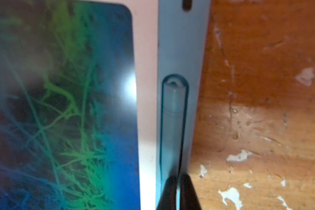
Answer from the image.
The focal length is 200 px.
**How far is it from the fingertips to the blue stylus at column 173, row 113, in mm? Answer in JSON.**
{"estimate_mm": 40}

